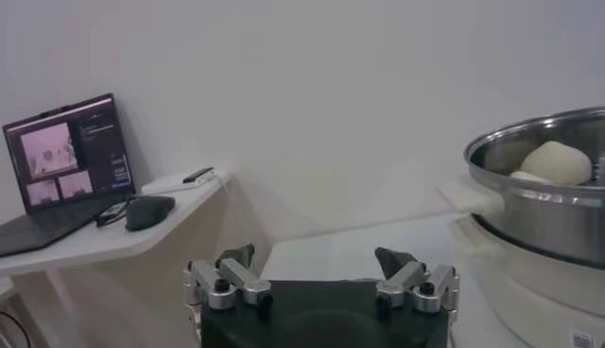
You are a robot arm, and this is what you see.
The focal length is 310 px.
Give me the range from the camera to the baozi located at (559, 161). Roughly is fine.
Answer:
The baozi located at (559, 161) sits about 16 inches away.
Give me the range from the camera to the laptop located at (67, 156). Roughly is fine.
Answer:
The laptop located at (67, 156) sits about 31 inches away.
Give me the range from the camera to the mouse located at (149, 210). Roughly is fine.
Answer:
The mouse located at (149, 210) sits about 20 inches away.
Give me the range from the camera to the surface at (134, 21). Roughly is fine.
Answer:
The surface at (134, 21) sits about 28 inches away.
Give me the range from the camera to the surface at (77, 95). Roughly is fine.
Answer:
The surface at (77, 95) sits about 31 inches away.
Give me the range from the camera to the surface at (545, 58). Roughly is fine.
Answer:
The surface at (545, 58) sits about 23 inches away.
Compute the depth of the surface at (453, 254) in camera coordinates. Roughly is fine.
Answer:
That's 22 inches.
